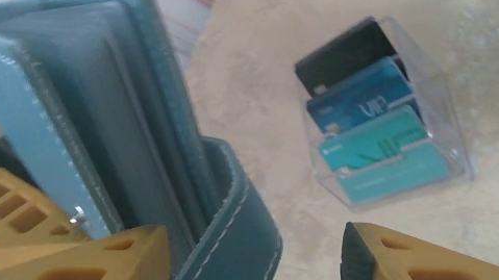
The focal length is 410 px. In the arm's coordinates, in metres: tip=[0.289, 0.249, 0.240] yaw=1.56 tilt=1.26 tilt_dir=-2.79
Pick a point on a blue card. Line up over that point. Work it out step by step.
Blue card: pixel (376, 91)
Spot straight below the gripper: (257, 242)
Error right in the picture ~ -0.056 m (as if seen from straight overhead; perspective puts the point's pixel right of the landing spot)
Error up in the picture ~ 0.158 m
Picture right, in the arm's axes = (cos(yaw), sin(yaw)) = (cos(1.56), sin(1.56)) = (0.011, 1.000)
Picture up, in the arm's axes = (-sin(yaw), cos(yaw)) = (-1.000, 0.011)
Move = error right * picture right + error up * picture up = -0.056 * (0.011, 1.000) + 0.158 * (-1.000, 0.011) = (-0.159, -0.054) m
Goal = tip + move = (0.289, 0.249) + (-0.159, -0.054) = (0.130, 0.195) m
Length of the move = sqrt((-0.159)**2 + (-0.054)**2) = 0.168 m
Lined up already (within 0.02 m)? 0.168 >= 0.02, so no
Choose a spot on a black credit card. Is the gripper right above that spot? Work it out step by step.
Black credit card: pixel (363, 45)
Spot straight below the gripper: (257, 242)
Error right in the picture ~ -0.051 m (as if seen from straight overhead; perspective puts the point's pixel right of the landing spot)
Error up in the picture ~ 0.194 m
Picture right, in the arm's axes = (cos(yaw), sin(yaw)) = (cos(1.56), sin(1.56)) = (0.011, 1.000)
Picture up, in the arm's axes = (-sin(yaw), cos(yaw)) = (-1.000, 0.011)
Move = error right * picture right + error up * picture up = -0.051 * (0.011, 1.000) + 0.194 * (-1.000, 0.011) = (-0.195, -0.049) m
Goal = tip + move = (0.289, 0.249) + (-0.195, -0.049) = (0.094, 0.200) m
Length of the move = sqrt((-0.195)**2 + (-0.049)**2) = 0.201 m
Lined up (within 0.02 m)? 0.201 >= 0.02, so no
